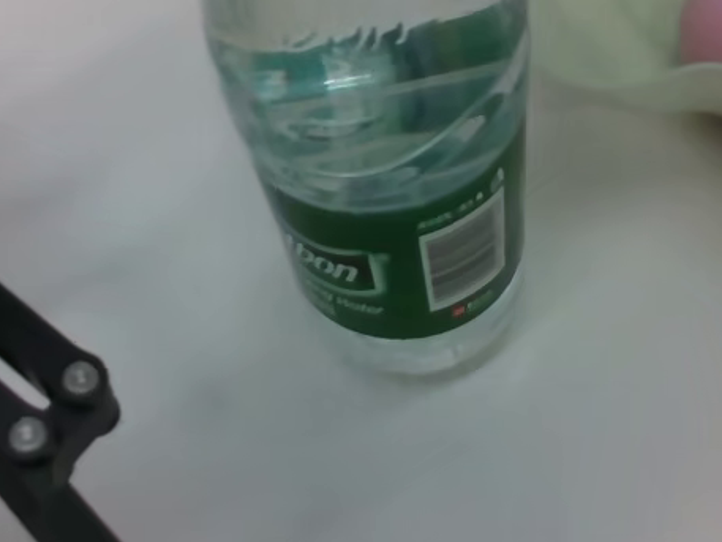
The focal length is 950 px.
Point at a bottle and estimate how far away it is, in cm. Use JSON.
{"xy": [368, 32], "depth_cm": 15.9}
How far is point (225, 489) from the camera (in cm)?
24.5
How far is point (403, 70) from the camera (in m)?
0.164
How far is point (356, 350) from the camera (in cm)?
24.3
